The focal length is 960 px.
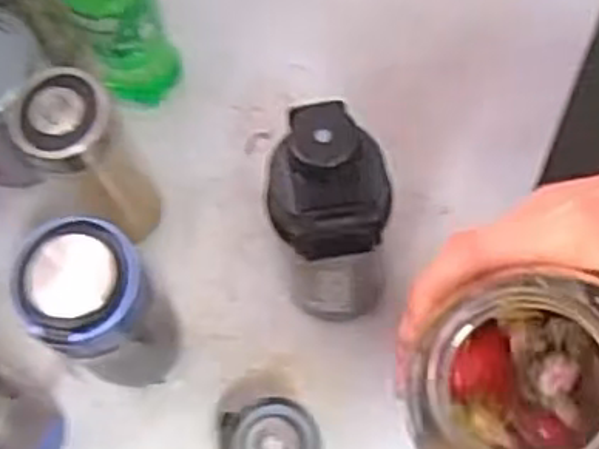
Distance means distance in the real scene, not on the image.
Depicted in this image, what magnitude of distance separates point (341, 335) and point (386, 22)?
0.27 meters

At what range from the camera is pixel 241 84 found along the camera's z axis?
0.78 metres

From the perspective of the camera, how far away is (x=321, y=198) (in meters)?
0.52

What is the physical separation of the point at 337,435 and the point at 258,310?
10.8cm

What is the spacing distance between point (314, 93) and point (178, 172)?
0.13m

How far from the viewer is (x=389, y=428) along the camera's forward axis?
27.94 inches

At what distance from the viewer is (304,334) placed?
711 mm

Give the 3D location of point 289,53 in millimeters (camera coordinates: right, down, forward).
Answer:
(-9, -143, 791)

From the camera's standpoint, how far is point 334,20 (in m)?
0.80

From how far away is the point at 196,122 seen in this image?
30.01 inches

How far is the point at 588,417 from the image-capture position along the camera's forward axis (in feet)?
1.23

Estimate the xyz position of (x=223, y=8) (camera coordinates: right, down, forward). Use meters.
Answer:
(-0.065, -0.182, 0.797)

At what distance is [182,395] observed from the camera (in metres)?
0.70

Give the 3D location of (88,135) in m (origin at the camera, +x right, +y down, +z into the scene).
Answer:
(-0.134, -0.057, 0.600)

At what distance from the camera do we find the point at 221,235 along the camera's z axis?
0.74 metres
